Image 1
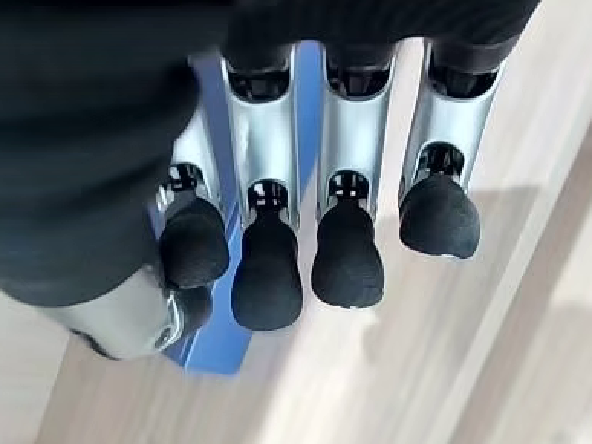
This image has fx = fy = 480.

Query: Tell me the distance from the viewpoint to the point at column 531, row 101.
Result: ~24.6 centimeters.
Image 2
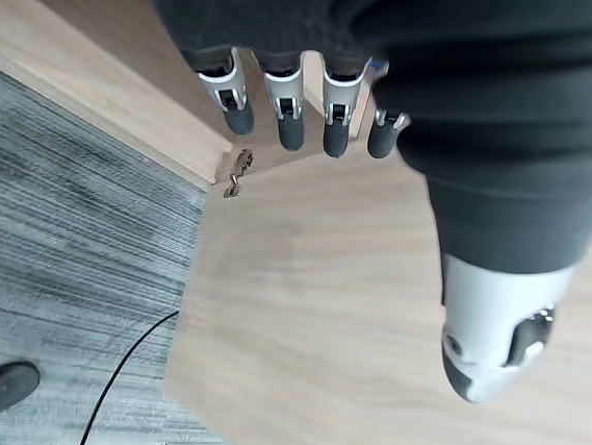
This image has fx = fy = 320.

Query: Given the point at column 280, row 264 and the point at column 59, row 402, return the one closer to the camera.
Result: The point at column 280, row 264.
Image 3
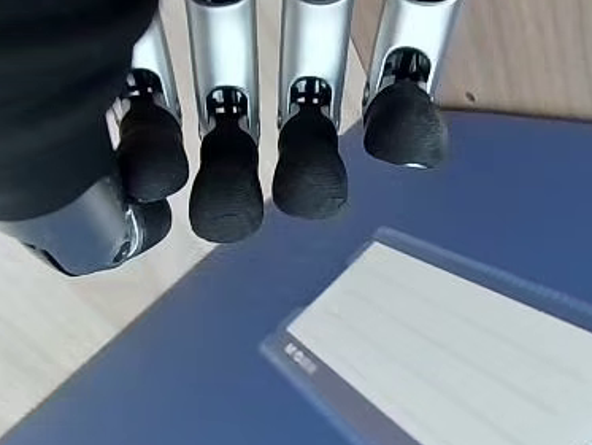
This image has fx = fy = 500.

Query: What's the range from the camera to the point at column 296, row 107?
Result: ~13.2 centimeters.
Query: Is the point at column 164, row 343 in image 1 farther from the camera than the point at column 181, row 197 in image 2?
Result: No.
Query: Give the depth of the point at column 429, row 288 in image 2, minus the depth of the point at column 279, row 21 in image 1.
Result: 24.0 centimeters.
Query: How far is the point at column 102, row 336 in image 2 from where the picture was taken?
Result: ~64.3 centimeters.
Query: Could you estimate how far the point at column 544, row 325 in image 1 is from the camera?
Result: ~56.7 centimeters.
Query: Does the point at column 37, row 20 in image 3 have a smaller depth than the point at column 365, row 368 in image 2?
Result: Yes.
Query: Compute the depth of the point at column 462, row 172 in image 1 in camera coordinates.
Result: ~13.2 centimeters.
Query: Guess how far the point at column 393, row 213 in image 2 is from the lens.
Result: ~37.2 centimeters.
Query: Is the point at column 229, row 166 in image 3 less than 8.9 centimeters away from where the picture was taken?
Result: No.
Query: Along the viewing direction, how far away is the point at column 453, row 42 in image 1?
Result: ~9.8 centimeters.
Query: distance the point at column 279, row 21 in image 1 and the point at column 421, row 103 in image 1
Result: ~6.1 centimeters.
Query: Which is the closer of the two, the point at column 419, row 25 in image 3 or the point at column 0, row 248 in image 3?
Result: The point at column 419, row 25 in image 3.
